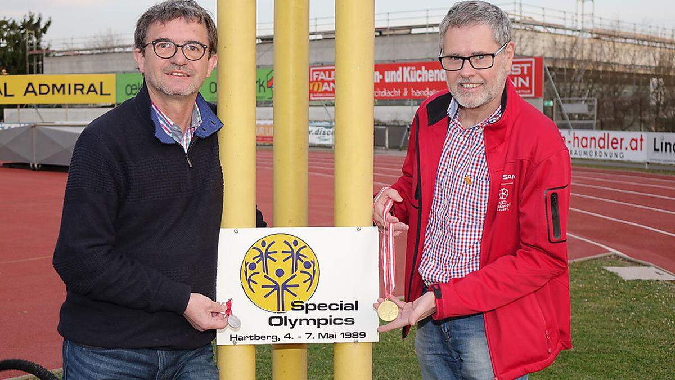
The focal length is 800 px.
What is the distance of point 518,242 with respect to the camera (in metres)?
2.66

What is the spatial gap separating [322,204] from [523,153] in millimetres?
13447

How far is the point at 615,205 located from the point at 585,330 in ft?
34.2

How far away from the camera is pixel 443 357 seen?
2959 millimetres

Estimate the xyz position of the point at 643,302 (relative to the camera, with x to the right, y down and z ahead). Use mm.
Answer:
(3010, 1100, 7906)

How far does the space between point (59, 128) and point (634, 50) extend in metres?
31.8

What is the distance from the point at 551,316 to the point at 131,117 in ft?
5.03

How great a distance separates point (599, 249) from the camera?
1146 cm

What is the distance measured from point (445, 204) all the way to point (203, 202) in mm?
819

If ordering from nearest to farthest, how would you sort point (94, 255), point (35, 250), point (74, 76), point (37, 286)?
point (94, 255)
point (37, 286)
point (35, 250)
point (74, 76)

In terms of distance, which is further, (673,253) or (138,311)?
(673,253)

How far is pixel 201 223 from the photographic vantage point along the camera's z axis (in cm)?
261

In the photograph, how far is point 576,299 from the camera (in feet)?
26.1

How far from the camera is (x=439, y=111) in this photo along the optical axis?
9.48 ft

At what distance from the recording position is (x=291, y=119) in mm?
2863

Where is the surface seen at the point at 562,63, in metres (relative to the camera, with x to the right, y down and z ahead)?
(11.26, -6.33, 40.22)

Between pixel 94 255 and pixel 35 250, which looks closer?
pixel 94 255

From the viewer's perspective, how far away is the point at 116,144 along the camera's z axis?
2.48 m

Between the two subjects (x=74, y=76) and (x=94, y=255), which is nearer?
(x=94, y=255)

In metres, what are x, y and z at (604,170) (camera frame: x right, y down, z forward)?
(7.78, -0.56, 23.39)

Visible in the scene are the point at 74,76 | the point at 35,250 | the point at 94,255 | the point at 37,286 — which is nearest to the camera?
the point at 94,255

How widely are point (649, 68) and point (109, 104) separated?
97.7 feet

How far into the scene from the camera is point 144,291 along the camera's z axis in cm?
246
